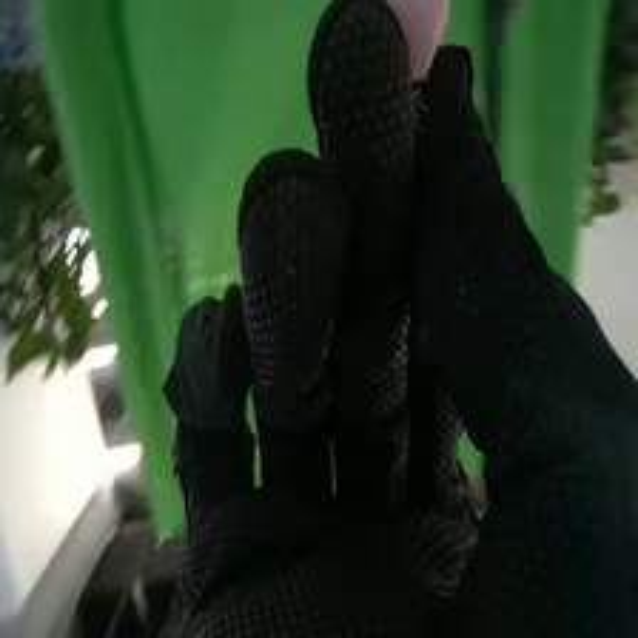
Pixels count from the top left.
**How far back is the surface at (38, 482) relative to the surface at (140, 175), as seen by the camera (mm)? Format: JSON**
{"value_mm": 1481}

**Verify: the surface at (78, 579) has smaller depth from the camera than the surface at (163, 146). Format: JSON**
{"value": false}

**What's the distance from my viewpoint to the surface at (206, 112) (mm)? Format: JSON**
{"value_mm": 1153}

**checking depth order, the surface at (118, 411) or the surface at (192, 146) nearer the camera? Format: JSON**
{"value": "surface at (192, 146)"}

